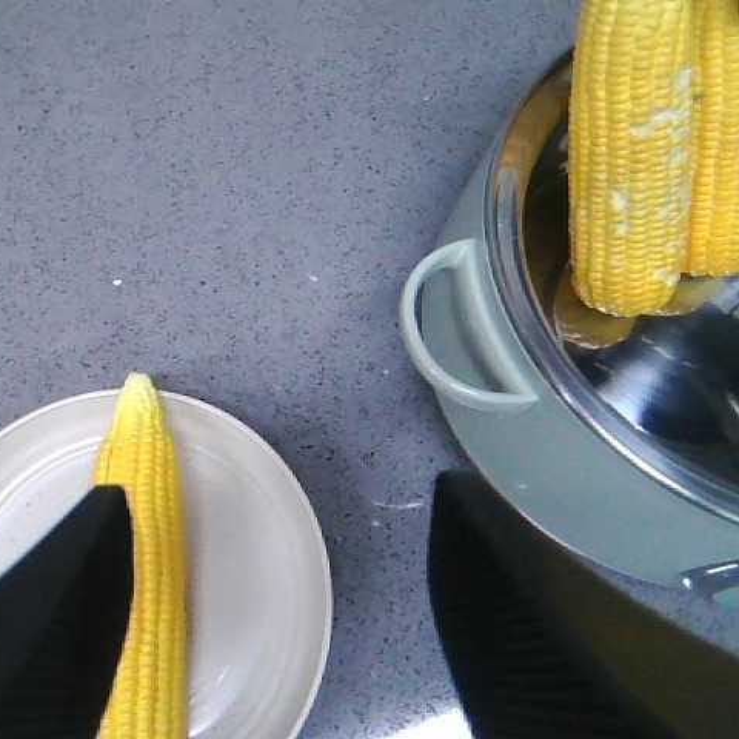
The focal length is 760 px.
In order to align with the cob at (148, 699), should the arm translate left or right? Tell me briefly.

Left.

Which way should I jog the tool to line it up with the pot at (633, 434), left or right? Tell me briefly.

Right for the pot at (633, 434).

Does pointing the jaws straight at the cob at (148, 699) require an upward or a downward shift in the gripper camera image? Answer in a sentence.

Go down to aim at the cob at (148, 699).

Going 9 cm along the direction the fingers point: short of the pot at (633, 434) still?

yes

How far away along the pointing direction is the cob at (148, 699) from the gripper fingertips? Round it. Tell me briefly.

Roughly 13 cm.

